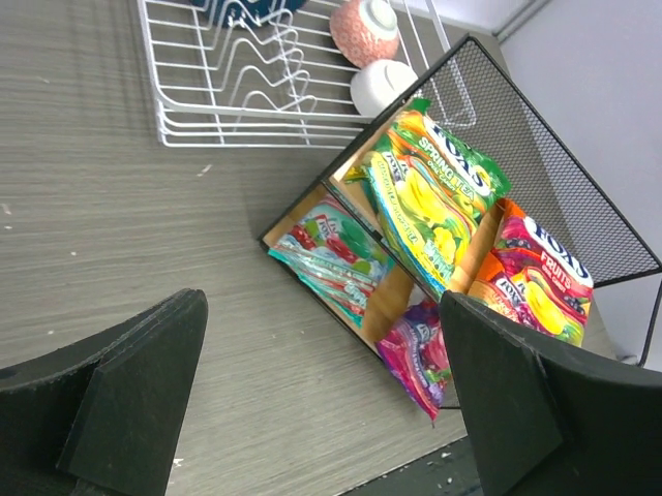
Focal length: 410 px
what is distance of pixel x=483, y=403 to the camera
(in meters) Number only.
0.109
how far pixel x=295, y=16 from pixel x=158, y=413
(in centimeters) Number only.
61.7
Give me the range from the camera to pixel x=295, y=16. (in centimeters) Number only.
58.9
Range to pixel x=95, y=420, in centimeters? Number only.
7.8
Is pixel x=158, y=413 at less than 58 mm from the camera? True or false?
false
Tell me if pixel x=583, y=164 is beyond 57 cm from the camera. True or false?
true
